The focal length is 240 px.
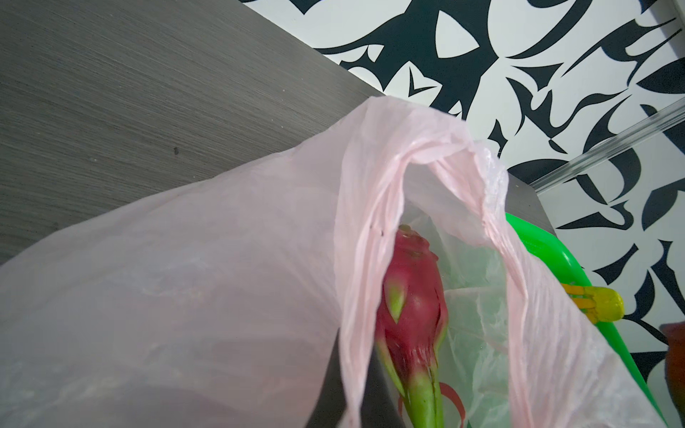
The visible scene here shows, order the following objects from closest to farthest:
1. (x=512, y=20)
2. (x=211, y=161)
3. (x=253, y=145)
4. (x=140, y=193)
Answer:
(x=140, y=193) → (x=211, y=161) → (x=253, y=145) → (x=512, y=20)

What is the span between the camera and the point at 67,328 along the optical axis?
152 mm

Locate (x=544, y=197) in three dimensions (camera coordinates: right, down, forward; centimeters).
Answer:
(66.7, -2.2, 82.7)

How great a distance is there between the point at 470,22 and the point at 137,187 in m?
0.595

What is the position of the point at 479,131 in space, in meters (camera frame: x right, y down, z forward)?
(0.359, -0.193, 0.674)

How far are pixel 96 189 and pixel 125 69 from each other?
0.141m

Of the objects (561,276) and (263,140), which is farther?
(561,276)

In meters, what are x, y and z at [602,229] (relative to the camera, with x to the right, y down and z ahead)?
(0.710, 0.066, 0.678)

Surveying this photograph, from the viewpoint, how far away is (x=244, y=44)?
0.372 meters

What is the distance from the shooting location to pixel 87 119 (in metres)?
0.213

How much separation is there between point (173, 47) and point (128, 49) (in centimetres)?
4.7

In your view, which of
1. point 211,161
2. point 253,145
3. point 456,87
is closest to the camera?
point 211,161

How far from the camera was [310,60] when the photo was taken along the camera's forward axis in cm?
44.9

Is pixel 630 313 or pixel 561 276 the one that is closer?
pixel 561 276

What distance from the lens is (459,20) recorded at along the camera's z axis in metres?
0.472

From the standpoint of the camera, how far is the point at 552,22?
0.477 m

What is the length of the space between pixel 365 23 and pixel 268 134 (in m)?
0.326

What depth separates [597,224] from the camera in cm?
69.0

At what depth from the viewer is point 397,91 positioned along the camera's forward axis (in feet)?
1.901

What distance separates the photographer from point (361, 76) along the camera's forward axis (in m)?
0.550

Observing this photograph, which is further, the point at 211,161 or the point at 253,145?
the point at 253,145

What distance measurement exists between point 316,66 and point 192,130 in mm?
273

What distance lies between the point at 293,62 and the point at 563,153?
2.724 ft
